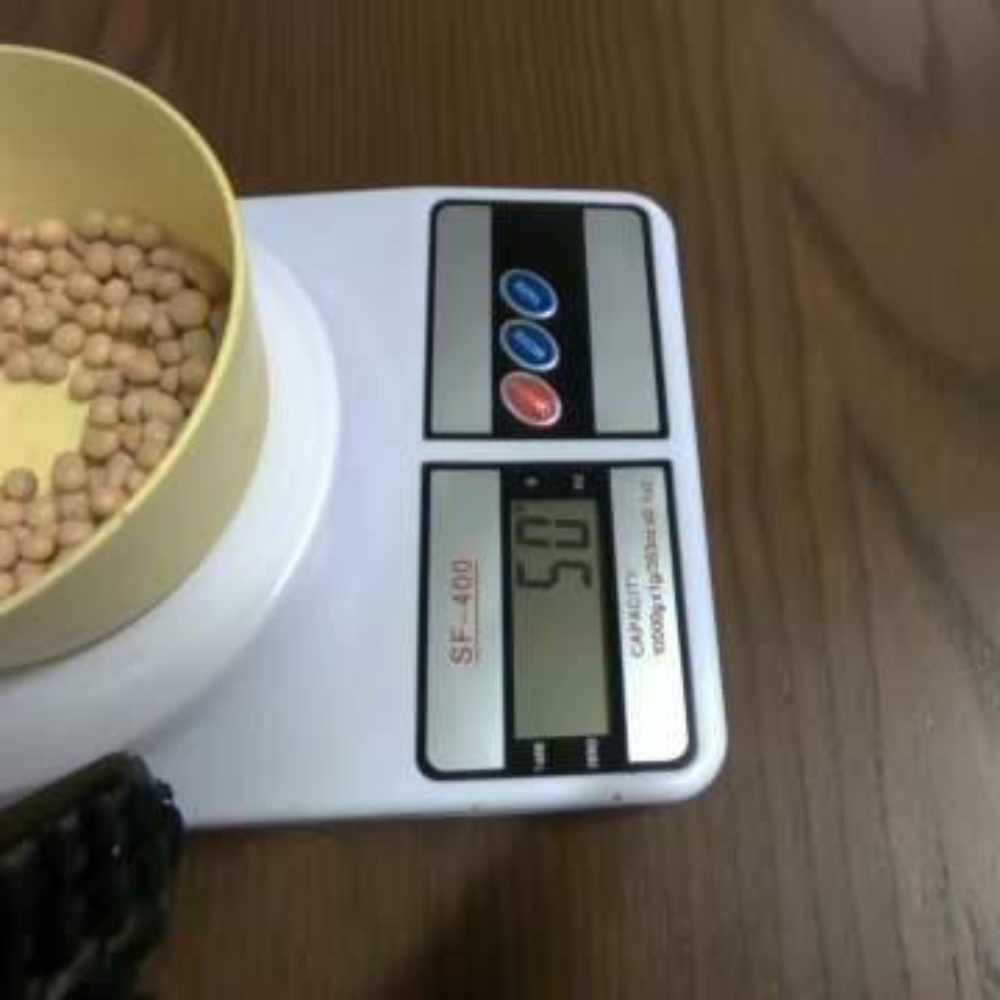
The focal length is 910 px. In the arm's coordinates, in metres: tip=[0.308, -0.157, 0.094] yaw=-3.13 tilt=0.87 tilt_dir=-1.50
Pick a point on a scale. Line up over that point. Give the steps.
Scale: at (337, 640)
Spot straight below the gripper: (631, 858)
Gap right in the image ≈ -0.060 m
Gap up in the image ≈ 0.040 m
Image right, in the arm's axes = (cos(yaw), sin(yaw)) = (cos(-3.13), sin(-3.13)) = (-1.000, -0.012)
Image up, in the arm's axes = (-sin(yaw), cos(yaw)) = (0.012, -1.000)
Move = gap right * image right + gap up * image up = -0.060 * (-1.000, -0.012) + 0.040 * (0.012, -1.000) = (0.060, -0.039) m
Goal = tip + move = (0.308, -0.157) + (0.060, -0.039) = (0.368, -0.196) m
Distance to move = sqrt(0.060^2 + (-0.039)^2) = 0.072 m
Lined up already (within 0.02 m)? 0.072 >= 0.02, so no
